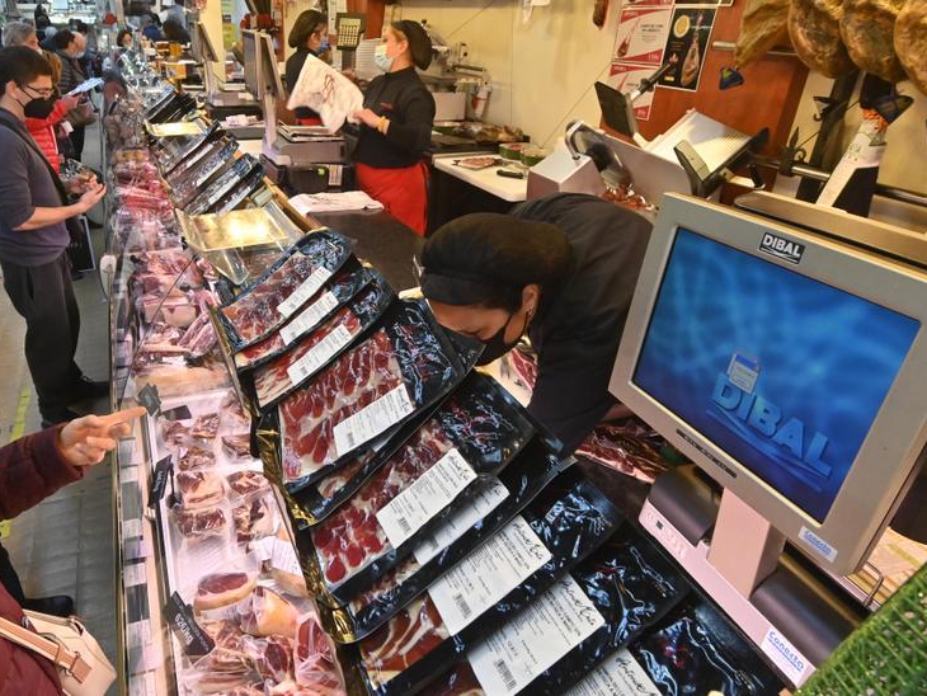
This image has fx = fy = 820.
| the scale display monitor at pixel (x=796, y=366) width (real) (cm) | 31.5 |
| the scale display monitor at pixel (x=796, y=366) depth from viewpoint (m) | 0.762 |
